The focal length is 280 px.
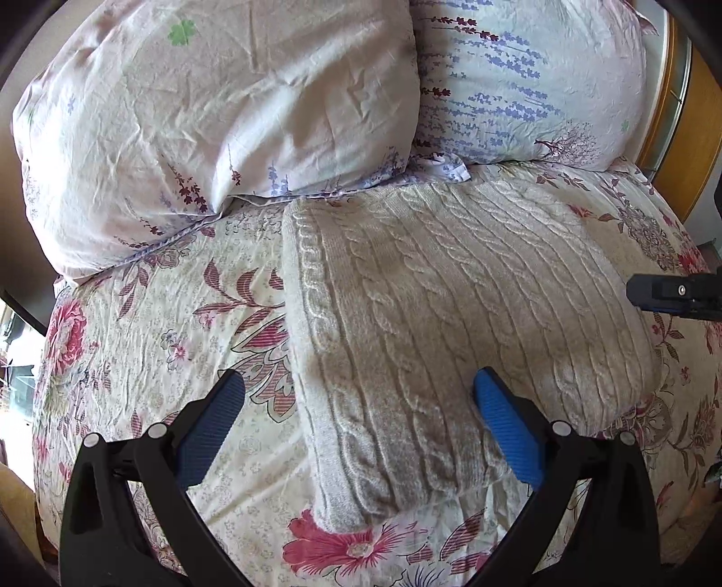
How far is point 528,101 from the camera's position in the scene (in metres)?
0.200

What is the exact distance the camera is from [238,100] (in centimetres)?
15.5

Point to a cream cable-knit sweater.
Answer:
(451,307)

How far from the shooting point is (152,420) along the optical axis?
0.153 metres

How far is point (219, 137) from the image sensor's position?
0.177 m

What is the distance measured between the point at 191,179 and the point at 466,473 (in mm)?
288

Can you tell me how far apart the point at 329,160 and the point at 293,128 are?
4.5 centimetres

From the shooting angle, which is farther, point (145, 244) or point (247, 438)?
point (145, 244)

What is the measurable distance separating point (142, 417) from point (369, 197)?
0.889 ft

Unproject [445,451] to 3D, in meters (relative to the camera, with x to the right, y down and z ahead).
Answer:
(0.035, 0.064, 0.097)

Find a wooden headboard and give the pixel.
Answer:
(686, 118)

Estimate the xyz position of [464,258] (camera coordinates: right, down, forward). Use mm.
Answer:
(62, -22, 155)

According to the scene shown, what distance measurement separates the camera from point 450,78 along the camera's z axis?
0.203 m

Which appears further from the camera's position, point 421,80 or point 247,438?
point 421,80

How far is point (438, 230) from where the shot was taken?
0.601 feet

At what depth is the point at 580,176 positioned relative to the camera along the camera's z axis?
27.5 centimetres

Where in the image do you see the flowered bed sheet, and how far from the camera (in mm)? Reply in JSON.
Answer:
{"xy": [136, 325], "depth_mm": 203}

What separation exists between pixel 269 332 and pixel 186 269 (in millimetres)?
121

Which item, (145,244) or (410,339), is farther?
(145,244)

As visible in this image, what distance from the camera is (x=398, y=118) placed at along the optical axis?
20.8cm
